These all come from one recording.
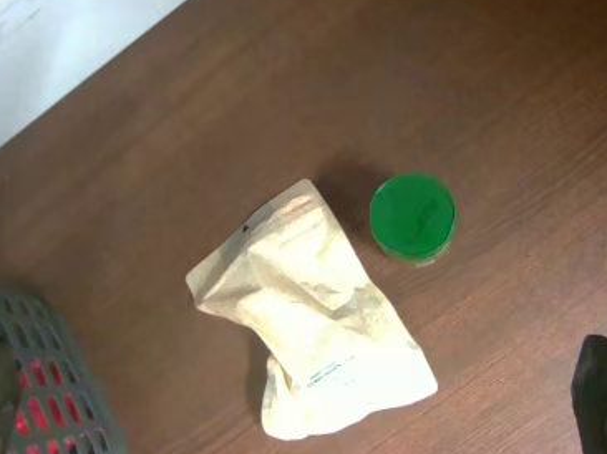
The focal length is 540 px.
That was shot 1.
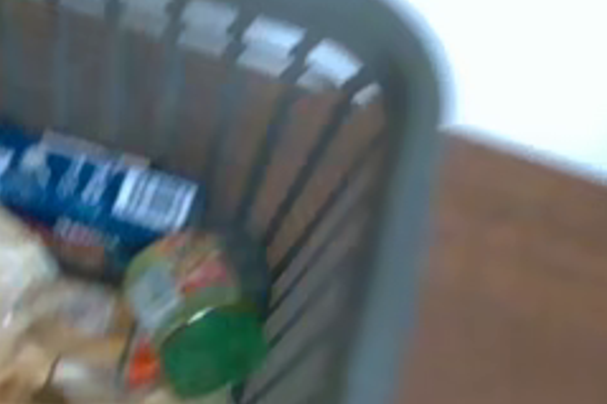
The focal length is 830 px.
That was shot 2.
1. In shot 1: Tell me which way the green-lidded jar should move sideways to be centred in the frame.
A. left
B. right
A
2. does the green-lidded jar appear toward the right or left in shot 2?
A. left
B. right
A
